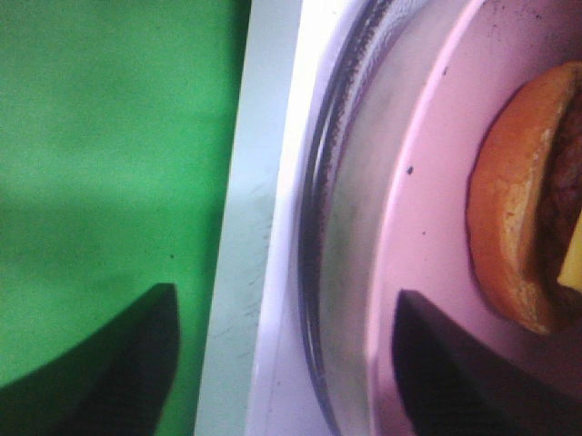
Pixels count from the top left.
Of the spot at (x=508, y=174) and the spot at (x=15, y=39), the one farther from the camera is the spot at (x=508, y=174).
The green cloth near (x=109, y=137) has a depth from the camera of 13.8 centimetres.
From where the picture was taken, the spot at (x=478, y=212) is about 16.2 centimetres away.
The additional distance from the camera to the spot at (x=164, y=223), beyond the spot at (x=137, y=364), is 6.5 centimetres.
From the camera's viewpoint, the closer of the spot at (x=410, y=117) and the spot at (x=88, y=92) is the spot at (x=410, y=117).
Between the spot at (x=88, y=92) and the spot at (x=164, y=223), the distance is 4.7 centimetres.
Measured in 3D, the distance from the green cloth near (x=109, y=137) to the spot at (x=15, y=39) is 3.4 centimetres.
